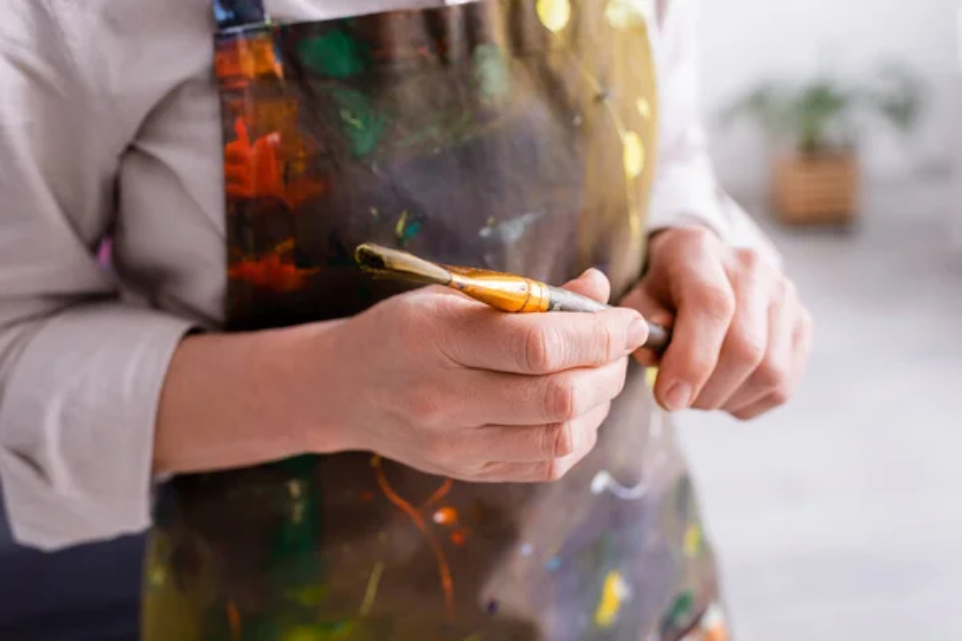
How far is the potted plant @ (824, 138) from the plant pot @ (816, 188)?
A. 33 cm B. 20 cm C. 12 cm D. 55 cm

C

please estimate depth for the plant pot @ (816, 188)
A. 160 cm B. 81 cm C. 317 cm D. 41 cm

C

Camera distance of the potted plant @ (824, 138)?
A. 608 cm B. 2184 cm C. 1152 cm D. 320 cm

D

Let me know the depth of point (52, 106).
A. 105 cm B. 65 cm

B

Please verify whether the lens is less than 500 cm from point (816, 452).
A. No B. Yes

B

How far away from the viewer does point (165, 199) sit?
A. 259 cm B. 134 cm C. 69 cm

C

